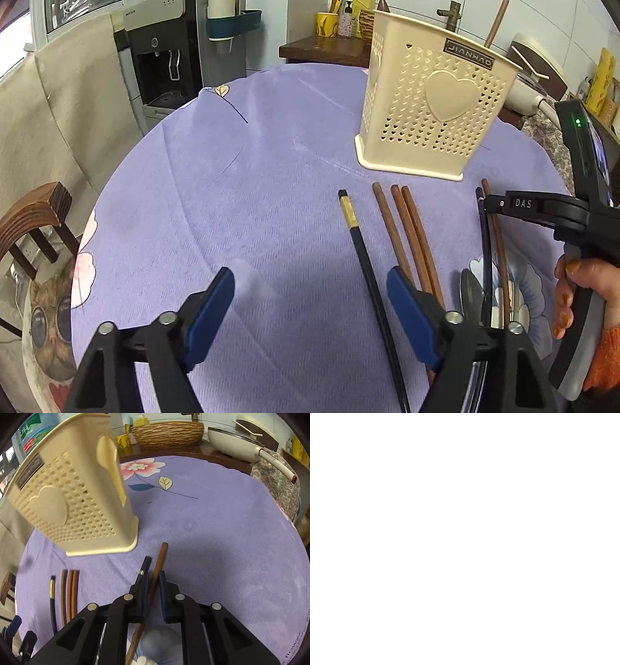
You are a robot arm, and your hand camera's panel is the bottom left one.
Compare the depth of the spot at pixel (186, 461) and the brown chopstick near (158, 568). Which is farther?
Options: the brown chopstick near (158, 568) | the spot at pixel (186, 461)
the spot at pixel (186, 461)
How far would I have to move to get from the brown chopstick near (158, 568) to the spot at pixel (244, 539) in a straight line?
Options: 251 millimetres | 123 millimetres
123 millimetres
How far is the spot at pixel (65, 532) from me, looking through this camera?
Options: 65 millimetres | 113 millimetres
113 millimetres
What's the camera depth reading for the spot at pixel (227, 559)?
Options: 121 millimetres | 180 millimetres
121 millimetres
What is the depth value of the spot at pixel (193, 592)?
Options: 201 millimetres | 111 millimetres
111 millimetres
